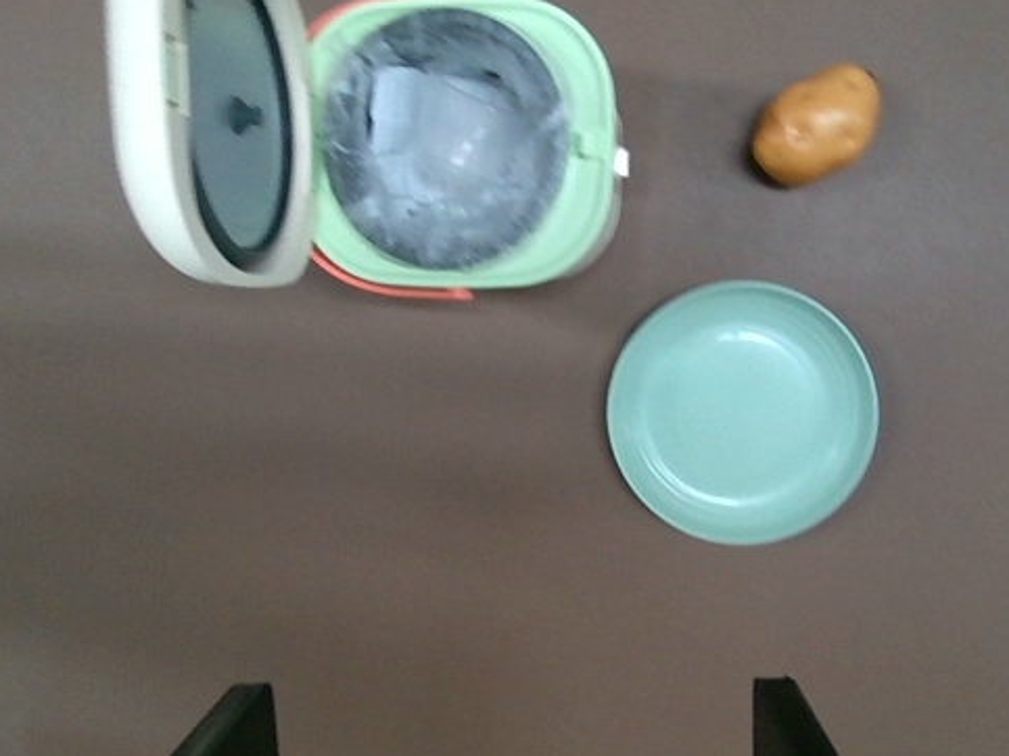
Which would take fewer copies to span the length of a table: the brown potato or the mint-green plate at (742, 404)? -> the mint-green plate
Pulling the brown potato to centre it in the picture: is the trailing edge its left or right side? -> right
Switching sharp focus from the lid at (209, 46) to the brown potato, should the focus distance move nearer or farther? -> farther
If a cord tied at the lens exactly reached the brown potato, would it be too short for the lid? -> no
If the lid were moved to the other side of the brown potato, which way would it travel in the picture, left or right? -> right
